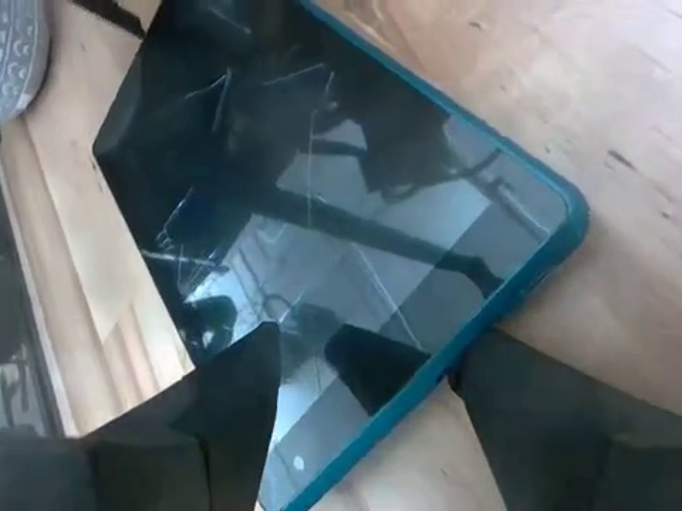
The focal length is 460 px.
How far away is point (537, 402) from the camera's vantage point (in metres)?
0.074

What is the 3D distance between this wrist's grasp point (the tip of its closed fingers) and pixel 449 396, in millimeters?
26

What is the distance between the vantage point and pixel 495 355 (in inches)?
3.48

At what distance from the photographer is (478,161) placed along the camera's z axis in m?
0.104

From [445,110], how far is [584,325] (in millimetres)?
57

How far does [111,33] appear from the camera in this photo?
0.796 ft

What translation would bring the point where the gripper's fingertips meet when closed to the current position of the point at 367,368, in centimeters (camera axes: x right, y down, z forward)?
(0.0, 0.9, 0.4)

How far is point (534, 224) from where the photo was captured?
0.095 meters

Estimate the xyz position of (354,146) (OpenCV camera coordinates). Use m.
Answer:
(0.003, -0.029, 0.123)

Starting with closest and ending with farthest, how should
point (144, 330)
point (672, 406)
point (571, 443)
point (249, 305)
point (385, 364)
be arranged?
point (571, 443) → point (672, 406) → point (385, 364) → point (249, 305) → point (144, 330)

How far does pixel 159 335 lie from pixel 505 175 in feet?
0.487

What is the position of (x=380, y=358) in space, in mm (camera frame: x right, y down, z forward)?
(9, 25, 112)

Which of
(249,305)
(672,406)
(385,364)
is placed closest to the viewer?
(672,406)

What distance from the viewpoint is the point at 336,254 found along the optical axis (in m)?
0.123

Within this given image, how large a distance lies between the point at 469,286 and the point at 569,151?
3.8 centimetres

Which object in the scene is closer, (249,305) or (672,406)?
(672,406)

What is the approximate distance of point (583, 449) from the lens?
0.064m

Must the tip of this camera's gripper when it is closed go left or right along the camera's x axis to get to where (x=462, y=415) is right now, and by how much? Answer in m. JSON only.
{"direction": "right", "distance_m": 0.023}

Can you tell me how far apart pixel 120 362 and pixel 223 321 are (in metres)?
0.089

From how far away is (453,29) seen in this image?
12.6cm

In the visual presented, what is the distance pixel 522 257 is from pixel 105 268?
196 millimetres

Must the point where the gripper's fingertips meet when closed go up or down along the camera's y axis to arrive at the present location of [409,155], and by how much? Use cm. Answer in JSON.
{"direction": "up", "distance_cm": 4.4}

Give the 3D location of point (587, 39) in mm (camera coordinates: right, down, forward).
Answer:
(56, -49, 106)

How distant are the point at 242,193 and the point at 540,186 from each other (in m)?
0.089

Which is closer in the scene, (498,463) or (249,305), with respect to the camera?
(498,463)

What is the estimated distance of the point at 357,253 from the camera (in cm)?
11.9
